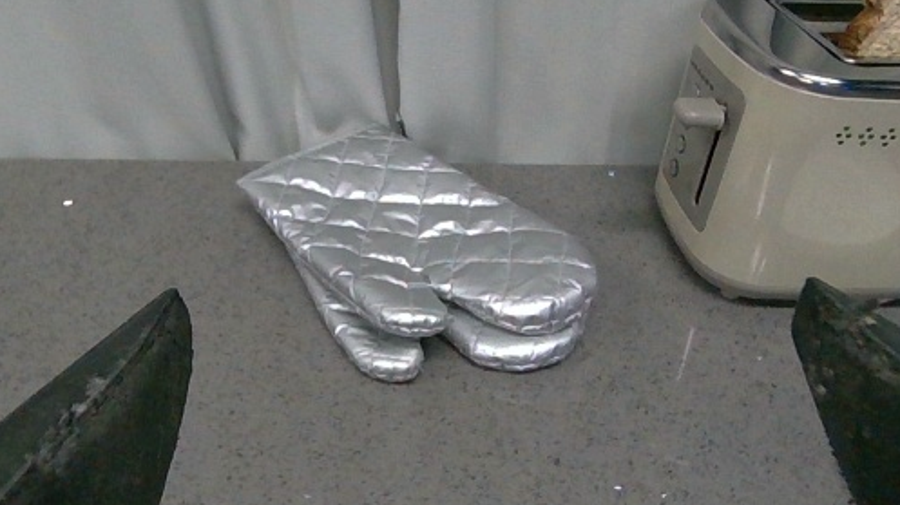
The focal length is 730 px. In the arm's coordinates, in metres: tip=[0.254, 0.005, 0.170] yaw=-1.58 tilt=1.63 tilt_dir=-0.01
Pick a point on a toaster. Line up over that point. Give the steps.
Toaster: pixel (824, 163)
Spot straight below the gripper: below the picture
Error right in the picture: about 0.246 m
Error up in the picture: about 0.316 m
Picture right, in the arm's axes = (cos(yaw), sin(yaw)) = (cos(-1.58), sin(-1.58)) = (-0.009, -1.000)
Picture up, in the arm's axes = (-sin(yaw), cos(yaw)) = (1.000, -0.009)
Move = error right * picture right + error up * picture up = 0.246 * (-0.009, -1.000) + 0.316 * (1.000, -0.009) = (0.314, -0.249) m
Target = tip + move = (0.254, 0.005) + (0.314, -0.249) = (0.568, -0.244) m
Distance to move = sqrt(0.314^2 + (-0.249)^2) = 0.401 m
Lined up before moving (within 0.02 m)? 0.401 >= 0.02, so no
